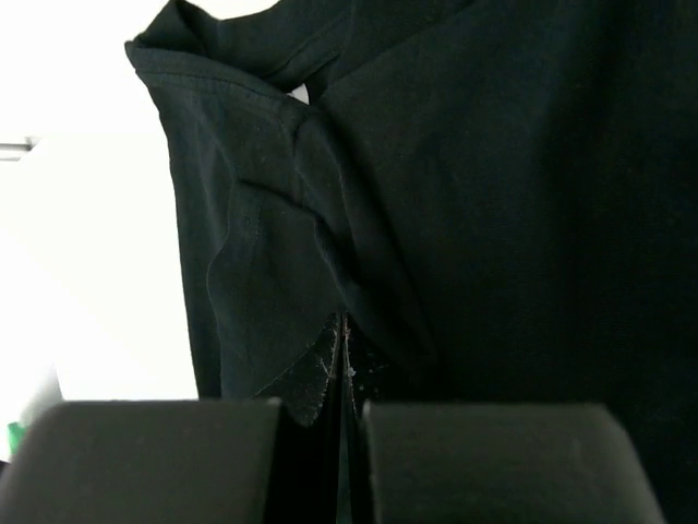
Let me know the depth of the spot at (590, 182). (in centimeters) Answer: The depth is 11.0 cm.
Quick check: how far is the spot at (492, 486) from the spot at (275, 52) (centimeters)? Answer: 17.5 cm or so.
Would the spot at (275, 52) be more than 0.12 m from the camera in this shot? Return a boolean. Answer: True
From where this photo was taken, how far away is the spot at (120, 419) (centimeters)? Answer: About 3.4 cm.
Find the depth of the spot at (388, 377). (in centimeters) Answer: Close to 9.0 cm.
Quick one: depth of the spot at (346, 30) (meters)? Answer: Its depth is about 0.149 m.
